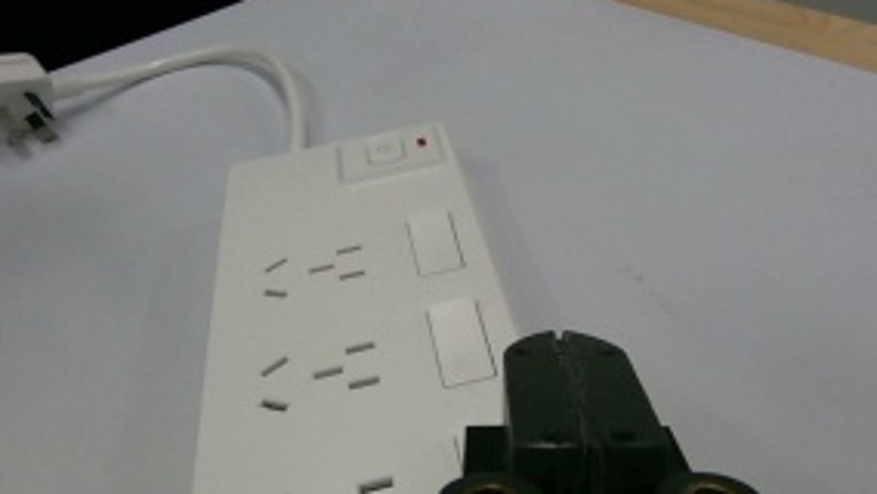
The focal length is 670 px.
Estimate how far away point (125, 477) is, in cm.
18.9
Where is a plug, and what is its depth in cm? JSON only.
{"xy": [1, 81], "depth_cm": 31.5}
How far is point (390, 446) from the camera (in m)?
0.156
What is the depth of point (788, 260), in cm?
22.0
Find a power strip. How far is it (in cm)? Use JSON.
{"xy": [362, 325], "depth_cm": 18.5}
